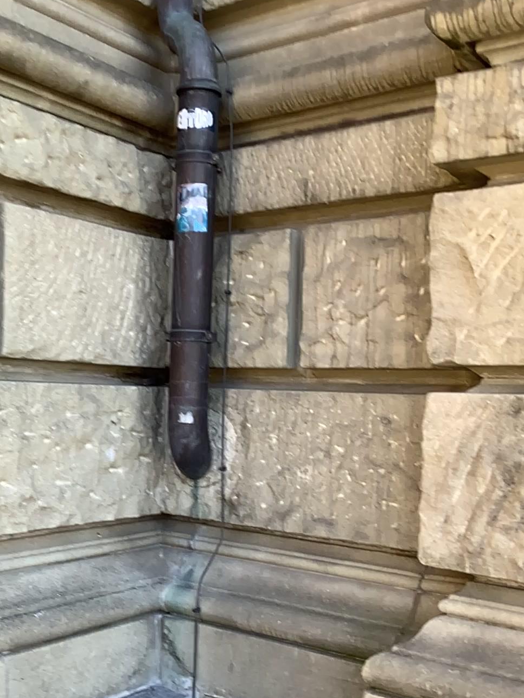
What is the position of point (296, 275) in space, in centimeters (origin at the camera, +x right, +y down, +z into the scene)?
(11, -23, 269)

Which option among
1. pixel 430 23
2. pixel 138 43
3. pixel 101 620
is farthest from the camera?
pixel 138 43

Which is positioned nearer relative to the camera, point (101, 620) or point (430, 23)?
point (430, 23)

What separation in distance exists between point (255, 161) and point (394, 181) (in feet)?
1.68

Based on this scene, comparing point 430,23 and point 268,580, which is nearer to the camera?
point 430,23

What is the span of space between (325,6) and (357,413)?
4.39ft

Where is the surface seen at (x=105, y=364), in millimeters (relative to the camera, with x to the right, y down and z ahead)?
(-500, 51, 2749)

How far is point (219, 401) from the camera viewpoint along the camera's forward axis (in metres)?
2.84

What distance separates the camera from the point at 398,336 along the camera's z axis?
8.03 feet

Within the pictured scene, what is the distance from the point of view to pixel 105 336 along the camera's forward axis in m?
2.75

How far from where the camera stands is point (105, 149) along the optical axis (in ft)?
9.09

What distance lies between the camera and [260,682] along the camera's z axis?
2557 mm

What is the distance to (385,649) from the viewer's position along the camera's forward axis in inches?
90.4

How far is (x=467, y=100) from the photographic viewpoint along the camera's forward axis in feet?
7.13

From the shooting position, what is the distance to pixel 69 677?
245cm

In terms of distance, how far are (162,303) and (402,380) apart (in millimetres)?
938

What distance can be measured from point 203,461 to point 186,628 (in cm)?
54

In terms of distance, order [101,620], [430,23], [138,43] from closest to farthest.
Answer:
[430,23] → [101,620] → [138,43]

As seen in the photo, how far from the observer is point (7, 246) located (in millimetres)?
2444

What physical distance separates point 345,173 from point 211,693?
166 cm

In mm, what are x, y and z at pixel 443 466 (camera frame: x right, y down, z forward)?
(452, 293, 2136)

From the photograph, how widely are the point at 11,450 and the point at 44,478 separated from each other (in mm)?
152
